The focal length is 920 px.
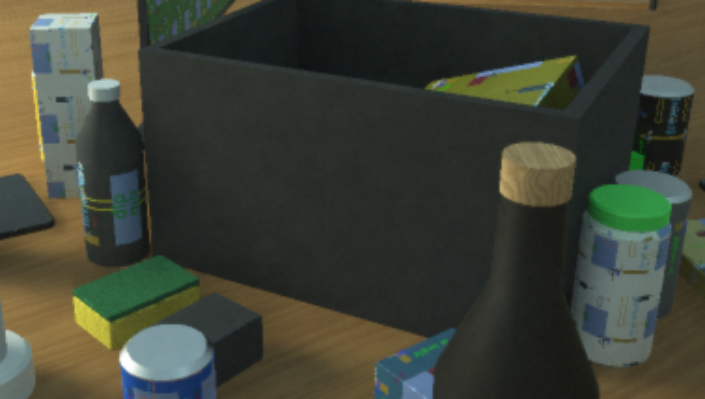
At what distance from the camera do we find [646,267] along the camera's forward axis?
29.03 inches

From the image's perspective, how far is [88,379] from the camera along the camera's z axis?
73.9cm

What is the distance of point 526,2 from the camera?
76.68 inches

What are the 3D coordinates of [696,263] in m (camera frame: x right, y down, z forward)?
(0.320, 0.059, 0.901)

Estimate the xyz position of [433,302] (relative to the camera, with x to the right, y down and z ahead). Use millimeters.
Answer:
(67, 87, 795)

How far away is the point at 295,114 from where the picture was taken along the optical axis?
783mm

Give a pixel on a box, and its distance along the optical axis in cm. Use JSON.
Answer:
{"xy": [64, 90], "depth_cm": 99.2}

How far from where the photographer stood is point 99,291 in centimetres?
79.5

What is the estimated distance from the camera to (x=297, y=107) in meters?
0.779

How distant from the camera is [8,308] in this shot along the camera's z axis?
83.0cm

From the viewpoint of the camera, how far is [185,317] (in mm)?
747
